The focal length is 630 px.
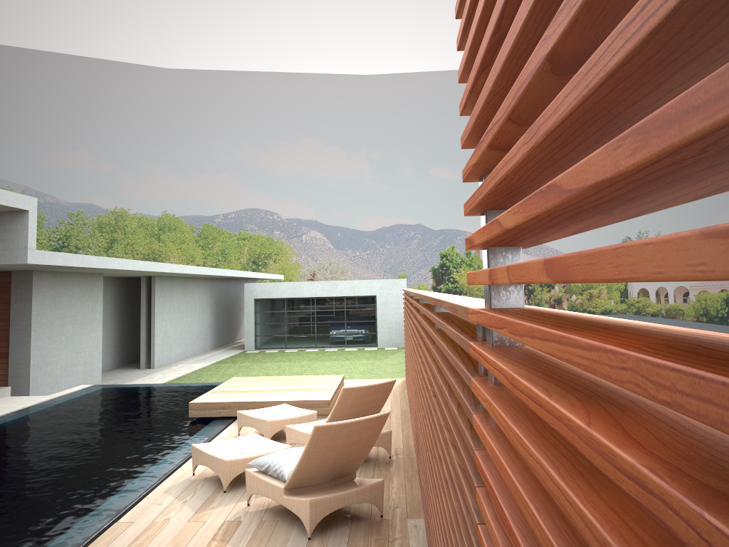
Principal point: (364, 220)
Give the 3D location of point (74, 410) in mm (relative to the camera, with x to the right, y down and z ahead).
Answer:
(-4547, 2975, 9860)

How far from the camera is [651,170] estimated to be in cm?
49

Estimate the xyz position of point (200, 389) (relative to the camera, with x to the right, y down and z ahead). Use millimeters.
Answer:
(-3046, 3128, 11680)

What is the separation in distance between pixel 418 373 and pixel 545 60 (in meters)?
4.85

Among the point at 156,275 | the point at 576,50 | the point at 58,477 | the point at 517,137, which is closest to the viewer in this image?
the point at 576,50

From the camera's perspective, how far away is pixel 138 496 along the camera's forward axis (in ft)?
18.4

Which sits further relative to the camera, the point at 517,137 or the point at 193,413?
the point at 193,413

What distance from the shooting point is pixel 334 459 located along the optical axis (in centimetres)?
483

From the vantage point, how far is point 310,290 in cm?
2624

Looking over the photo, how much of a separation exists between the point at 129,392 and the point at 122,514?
6719mm

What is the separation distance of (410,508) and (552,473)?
4.79 m

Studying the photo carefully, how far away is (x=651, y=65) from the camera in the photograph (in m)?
0.50

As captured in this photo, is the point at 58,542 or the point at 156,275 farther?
the point at 156,275

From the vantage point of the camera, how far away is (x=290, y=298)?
2637 centimetres

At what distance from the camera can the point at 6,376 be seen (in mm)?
13611

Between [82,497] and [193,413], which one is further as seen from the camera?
[193,413]

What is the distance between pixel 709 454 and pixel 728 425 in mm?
193

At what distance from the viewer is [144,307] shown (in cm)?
2046

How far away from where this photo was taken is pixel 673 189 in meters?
0.60

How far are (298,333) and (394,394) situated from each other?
1614 cm

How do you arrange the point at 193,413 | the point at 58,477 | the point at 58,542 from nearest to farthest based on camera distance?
the point at 58,542
the point at 58,477
the point at 193,413

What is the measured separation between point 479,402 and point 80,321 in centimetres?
1583

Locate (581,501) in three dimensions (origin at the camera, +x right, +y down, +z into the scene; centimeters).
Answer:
(23, 29, 65)
